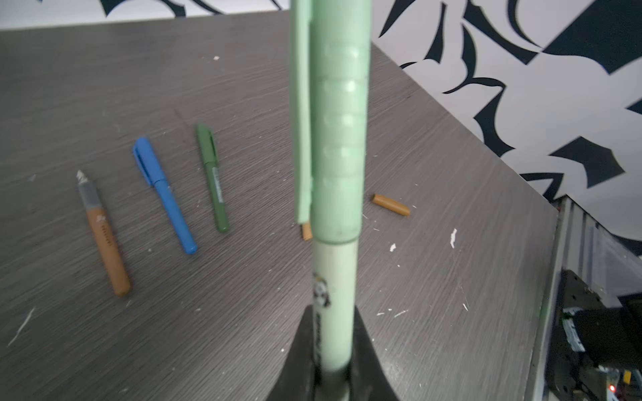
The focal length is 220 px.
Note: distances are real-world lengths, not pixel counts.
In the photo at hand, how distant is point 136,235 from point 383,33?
0.682 meters

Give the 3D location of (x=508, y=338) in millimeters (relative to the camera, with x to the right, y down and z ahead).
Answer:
(228, 177, 286)

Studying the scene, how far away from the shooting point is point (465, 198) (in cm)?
39.1

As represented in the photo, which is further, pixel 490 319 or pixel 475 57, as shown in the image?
pixel 475 57

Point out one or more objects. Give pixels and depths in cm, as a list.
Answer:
- orange-brown pen (105, 239): 19.5 cm
- pale green cap (338, 139): 4.6 cm
- blue pen (163, 194): 22.8 cm
- pale green pen (335, 284): 5.6 cm

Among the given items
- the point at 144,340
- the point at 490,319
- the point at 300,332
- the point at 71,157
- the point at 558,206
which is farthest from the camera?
the point at 558,206

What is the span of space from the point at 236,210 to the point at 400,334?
223 millimetres

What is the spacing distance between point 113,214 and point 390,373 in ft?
1.011

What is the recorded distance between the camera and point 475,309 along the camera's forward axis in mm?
292

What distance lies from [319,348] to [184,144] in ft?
0.948

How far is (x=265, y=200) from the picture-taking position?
10.68 inches

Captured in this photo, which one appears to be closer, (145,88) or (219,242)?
(219,242)

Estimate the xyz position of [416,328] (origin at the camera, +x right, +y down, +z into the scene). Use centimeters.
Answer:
(9.9, 14.6, 25.5)

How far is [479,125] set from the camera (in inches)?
21.88

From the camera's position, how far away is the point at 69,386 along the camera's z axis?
6.20 inches

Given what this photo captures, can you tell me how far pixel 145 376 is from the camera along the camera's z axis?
0.560 ft

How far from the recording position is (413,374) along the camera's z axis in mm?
232

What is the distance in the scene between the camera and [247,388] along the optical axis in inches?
7.32
